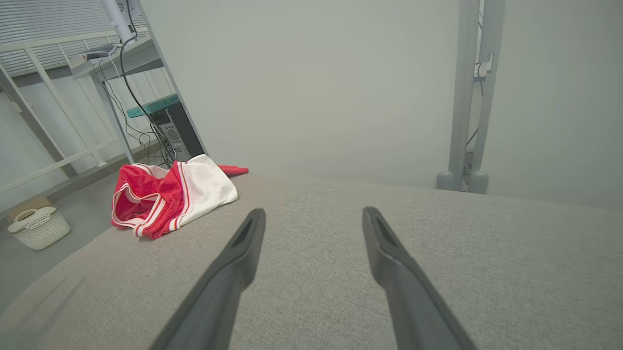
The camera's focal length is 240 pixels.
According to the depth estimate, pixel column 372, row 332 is 19 centimetres from the camera.
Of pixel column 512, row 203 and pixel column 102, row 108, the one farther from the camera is pixel column 102, row 108.
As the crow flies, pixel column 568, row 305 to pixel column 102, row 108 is 246 centimetres.
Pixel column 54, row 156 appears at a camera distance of 161 centimetres.
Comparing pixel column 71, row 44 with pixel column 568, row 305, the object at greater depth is pixel column 71, row 44.
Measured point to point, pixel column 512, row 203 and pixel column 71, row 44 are 250 centimetres apart.
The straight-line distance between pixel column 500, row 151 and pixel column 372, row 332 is 55 centimetres.
